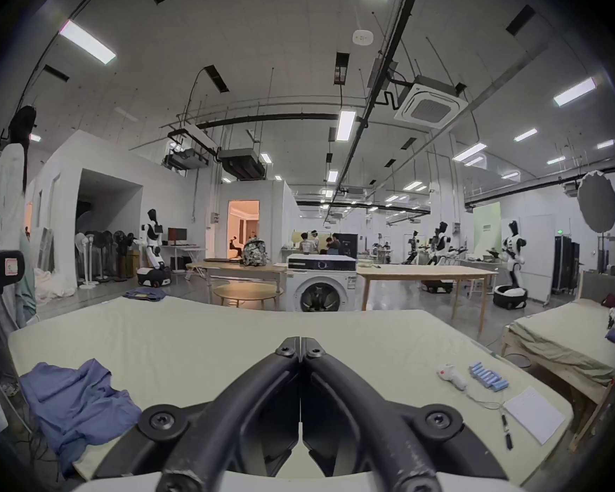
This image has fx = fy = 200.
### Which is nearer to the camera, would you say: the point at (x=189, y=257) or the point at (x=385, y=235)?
The point at (x=189, y=257).

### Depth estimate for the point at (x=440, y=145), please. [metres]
5.53 m.

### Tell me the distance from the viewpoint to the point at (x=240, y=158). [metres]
5.13 m.

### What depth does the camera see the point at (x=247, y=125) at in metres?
6.34 m.

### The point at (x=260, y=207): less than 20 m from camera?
Yes.

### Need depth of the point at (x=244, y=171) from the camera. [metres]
5.84 m.

